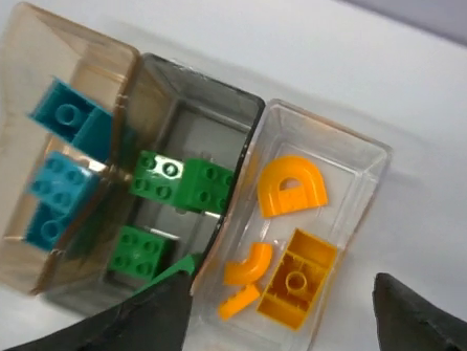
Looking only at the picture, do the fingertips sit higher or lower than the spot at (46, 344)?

Higher.

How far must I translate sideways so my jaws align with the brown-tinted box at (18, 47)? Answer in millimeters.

166 mm to the left.

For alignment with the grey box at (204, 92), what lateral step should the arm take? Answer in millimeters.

55 mm to the left.

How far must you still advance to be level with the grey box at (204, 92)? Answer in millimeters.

159 mm.

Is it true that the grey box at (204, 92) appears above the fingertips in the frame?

Yes.

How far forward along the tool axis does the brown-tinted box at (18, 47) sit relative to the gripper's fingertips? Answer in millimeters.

164 mm.

